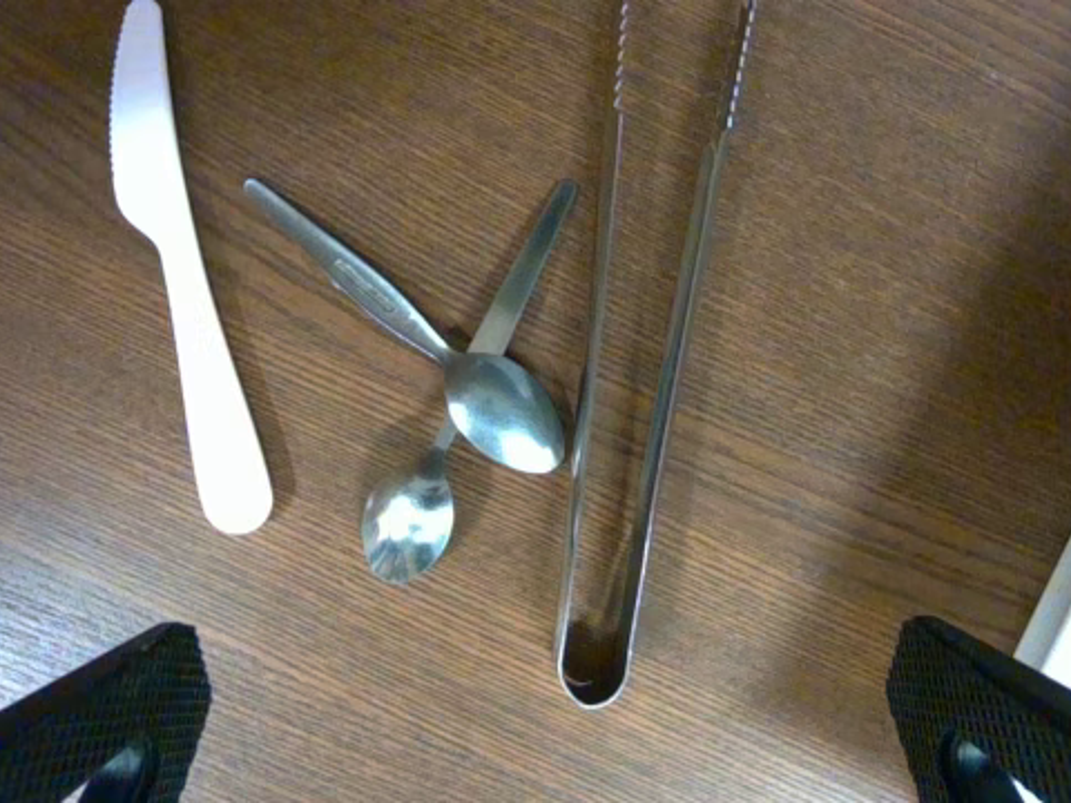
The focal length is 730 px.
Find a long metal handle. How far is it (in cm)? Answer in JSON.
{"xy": [355, 277], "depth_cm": 23.0}
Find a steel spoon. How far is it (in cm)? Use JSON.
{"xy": [498, 402], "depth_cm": 22.1}
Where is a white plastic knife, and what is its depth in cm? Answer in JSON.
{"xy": [152, 197], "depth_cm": 22.7}
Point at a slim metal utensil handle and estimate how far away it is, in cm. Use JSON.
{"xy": [599, 690], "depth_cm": 23.1}
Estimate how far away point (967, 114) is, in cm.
24.1
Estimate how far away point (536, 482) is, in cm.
23.2
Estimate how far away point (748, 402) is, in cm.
23.5
